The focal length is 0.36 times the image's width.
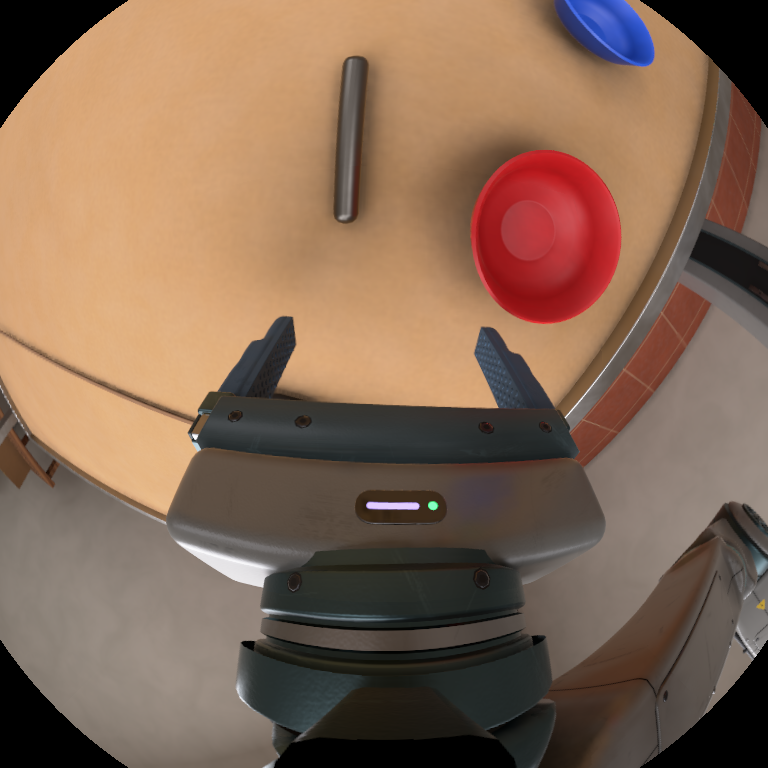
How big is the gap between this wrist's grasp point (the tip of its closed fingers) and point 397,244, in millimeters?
66

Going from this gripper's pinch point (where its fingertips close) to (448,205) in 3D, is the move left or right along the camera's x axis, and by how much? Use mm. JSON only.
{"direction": "right", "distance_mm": 40}

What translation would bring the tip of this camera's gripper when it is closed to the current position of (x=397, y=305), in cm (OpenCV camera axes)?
(0.8, -2.9, 3.9)

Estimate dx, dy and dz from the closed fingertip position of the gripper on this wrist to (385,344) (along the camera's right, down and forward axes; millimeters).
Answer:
(-1, -2, 60)

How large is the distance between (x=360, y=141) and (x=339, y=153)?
0.015 meters

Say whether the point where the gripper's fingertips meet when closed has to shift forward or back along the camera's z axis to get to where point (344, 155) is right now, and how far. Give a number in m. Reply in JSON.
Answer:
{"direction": "back", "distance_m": 0.040}

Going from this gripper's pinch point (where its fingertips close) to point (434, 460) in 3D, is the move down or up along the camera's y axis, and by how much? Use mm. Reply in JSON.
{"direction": "down", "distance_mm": 48}

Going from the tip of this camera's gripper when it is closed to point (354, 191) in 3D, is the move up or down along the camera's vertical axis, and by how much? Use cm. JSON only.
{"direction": "up", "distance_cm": 8.5}

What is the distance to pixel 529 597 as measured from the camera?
5.748ft

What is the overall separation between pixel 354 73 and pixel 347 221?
0.330 feet

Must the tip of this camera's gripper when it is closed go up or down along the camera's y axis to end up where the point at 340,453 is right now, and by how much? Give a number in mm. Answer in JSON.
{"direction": "down", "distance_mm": 46}

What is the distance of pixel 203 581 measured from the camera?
1.302m

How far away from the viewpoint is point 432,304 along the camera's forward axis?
0.199 meters

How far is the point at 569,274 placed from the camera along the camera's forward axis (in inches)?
6.31

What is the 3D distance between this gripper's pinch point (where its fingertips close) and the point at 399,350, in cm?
6.4

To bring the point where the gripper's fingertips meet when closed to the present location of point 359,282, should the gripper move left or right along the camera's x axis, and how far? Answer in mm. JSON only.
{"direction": "left", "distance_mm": 19}

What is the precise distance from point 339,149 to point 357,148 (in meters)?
0.010

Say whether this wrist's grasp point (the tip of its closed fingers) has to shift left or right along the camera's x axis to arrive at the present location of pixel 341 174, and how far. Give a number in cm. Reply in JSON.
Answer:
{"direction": "left", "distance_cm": 2.7}

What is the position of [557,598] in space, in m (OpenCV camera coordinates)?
(1.428, 1.765, 1.483)

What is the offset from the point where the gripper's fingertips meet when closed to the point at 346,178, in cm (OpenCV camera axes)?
(-2.4, -9.0, -3.1)
